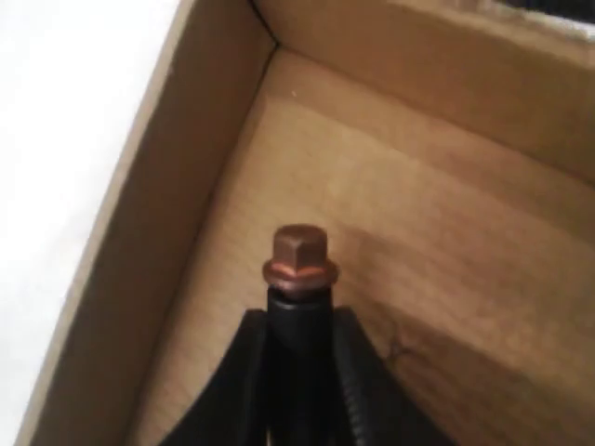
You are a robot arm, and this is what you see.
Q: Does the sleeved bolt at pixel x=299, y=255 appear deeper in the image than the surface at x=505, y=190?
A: no
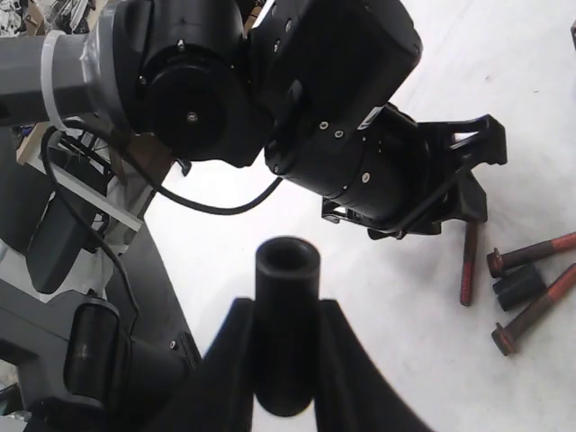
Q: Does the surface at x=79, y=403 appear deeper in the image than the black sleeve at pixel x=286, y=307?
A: yes
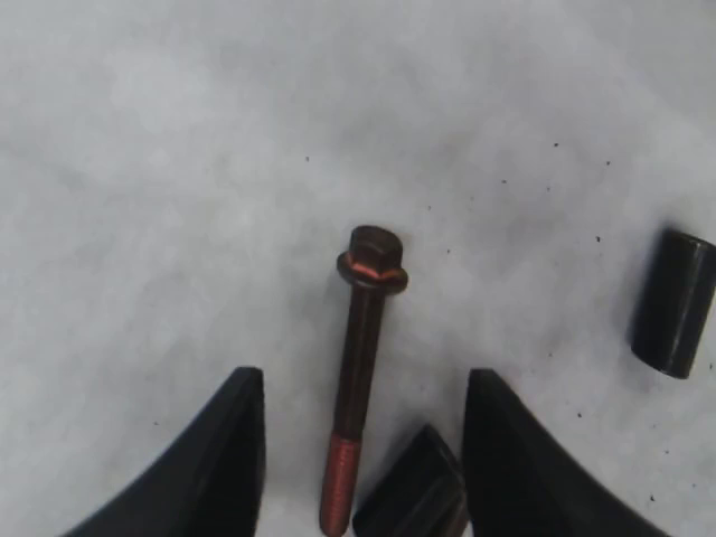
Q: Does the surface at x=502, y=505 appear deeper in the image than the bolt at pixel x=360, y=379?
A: no
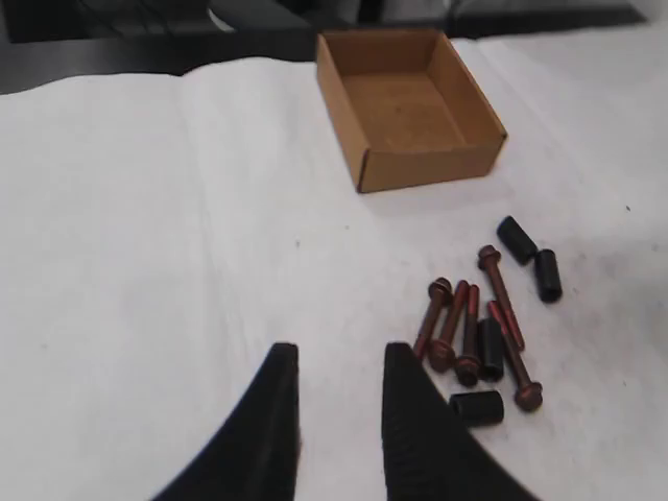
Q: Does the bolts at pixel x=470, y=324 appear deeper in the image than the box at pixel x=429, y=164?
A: no
